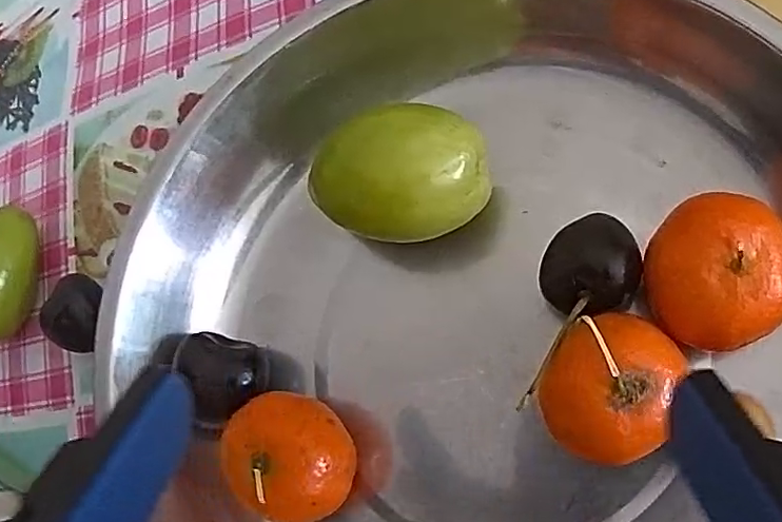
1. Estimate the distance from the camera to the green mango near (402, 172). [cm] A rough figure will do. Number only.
17
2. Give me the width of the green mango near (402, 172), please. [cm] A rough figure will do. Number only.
5
